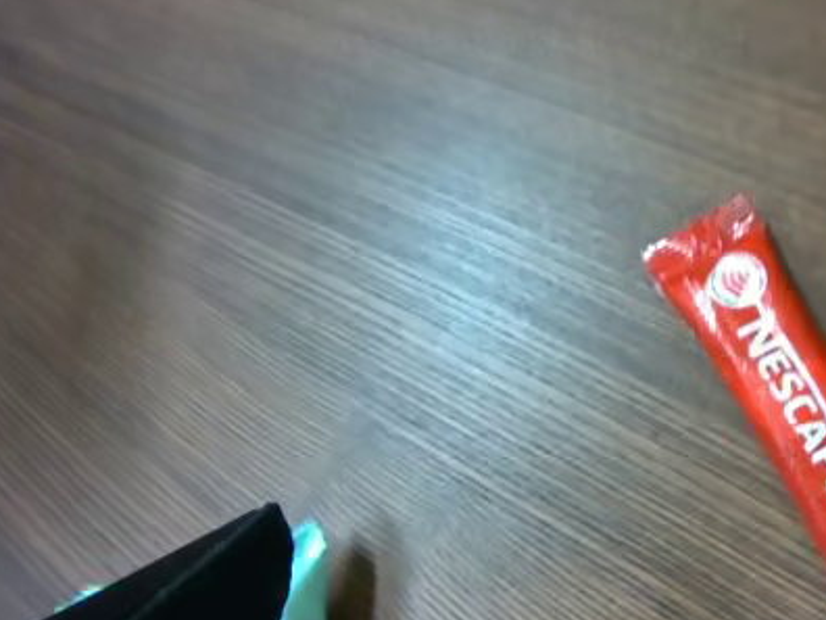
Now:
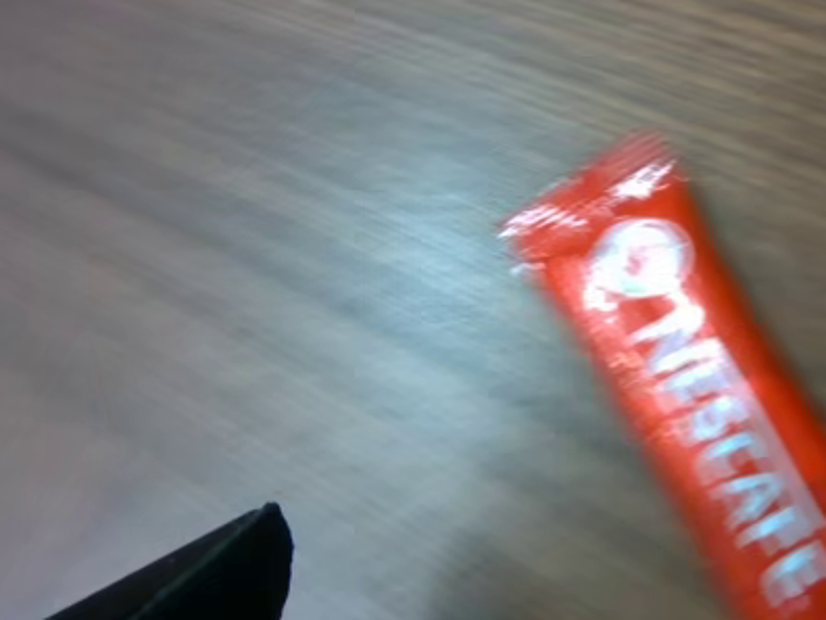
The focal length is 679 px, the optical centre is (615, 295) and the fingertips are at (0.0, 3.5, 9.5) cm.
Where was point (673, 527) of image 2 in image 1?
[756, 459]
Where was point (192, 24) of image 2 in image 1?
[398, 98]
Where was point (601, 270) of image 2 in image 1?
[710, 288]
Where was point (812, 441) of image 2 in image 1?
out of view
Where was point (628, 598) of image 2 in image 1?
[729, 506]
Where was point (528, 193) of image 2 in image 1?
[653, 231]
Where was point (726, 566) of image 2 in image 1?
[793, 481]
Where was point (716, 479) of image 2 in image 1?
[787, 425]
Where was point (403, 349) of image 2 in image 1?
[562, 339]
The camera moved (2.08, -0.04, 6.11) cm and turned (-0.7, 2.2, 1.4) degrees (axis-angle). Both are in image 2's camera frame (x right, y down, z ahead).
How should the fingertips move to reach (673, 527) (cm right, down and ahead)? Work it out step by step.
Match in image 1: (756, 459)
Lens distortion: small
Without the rotation = (756, 459) rotated by (0.7, -2.2, -1.4) degrees = (732, 446)
Shift in y = 446 − 527 = -81 px
Pixels from centre = 446 − 295 = 151 px
Depth = (focal length × move down − pixels from centre × move ahead) / shift = (679 × (-0.04) − 151 × 6.11) / (-81) = (-27.16 − 922.61) / (-81) = -949.77 / (-81) = 11.7 cm
Right of the camera = (x − centre x) × depth / focal length = (673 − 615) × 11.7 / 679 = 1.0 cm
Down from the camera = (y − centre y) × depth / focal length = (527 − 295) × 11.7 / 679 = 4.0 cm
Offset = (right, down, depth) − fingertips = (1.0, 4.0, 11.7) − (0.0, 3.5, 9.5) = (1.0, 0.5, 2.2) cm
Would the fingertips close on that exact spot? no
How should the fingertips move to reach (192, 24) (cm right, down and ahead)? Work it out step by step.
Match in image 1: (398, 98)
Lens distortion: small
Without the rotation = (398, 98) rotated by (0.7, -2.2, -1.4) degrees = (363, 92)
Shift in x = 363 − 192 = 171 px
Pixels from centre = 363 − 615 = -252 px
Depth = (focal length × move right − pixels from centre × move ahead) / shift = (679 × 2.08 − (-252) × 6.11) / 171 = (1412.32 − (-1539.72)) / 171 = 2952.04 / 171 = 17.3 cm
Right of the camera ≈ -10.9 cm
Down from the camera ≈ -7.0 cm
Offset = (right, down, depth) − fingertips = (-10.9, -7.0, 17.3) − (0.0, 3.5, 9.5) = (-10.9, -10.5, 7.8) cm
Would the fingertips close on that exact spot? no
